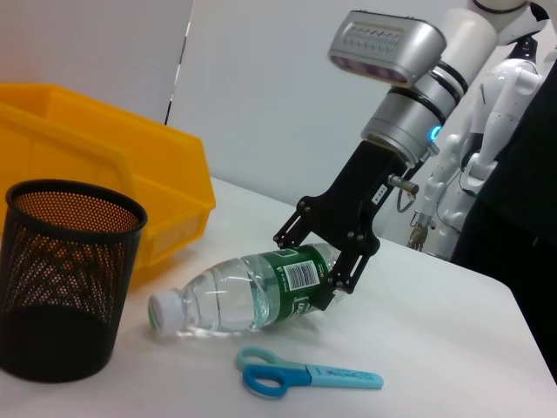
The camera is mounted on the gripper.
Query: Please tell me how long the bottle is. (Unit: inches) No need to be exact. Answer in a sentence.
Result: It comes to about 6 inches.
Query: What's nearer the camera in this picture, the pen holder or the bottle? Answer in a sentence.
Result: The pen holder sits closer.
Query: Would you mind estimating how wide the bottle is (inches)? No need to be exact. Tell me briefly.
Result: Approximately 2 inches.
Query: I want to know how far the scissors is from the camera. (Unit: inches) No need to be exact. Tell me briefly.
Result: About 16 inches from the camera.
